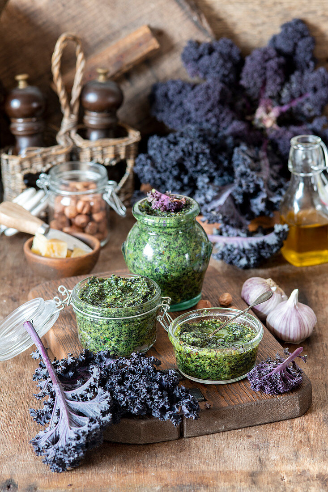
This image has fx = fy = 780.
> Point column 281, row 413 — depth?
Approx. 84.3 cm
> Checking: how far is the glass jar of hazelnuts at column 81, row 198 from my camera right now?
Approx. 116.2 cm
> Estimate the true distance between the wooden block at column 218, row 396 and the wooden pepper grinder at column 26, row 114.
Approx. 57.8 cm
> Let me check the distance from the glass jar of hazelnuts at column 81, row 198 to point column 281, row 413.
Approx. 47.5 cm
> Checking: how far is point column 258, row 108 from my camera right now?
Approx. 130.1 cm
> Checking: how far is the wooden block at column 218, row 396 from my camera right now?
Approx. 84.4 cm
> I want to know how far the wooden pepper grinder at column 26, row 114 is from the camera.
Approx. 120.4 cm
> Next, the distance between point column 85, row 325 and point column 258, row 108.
Approx. 58.1 cm
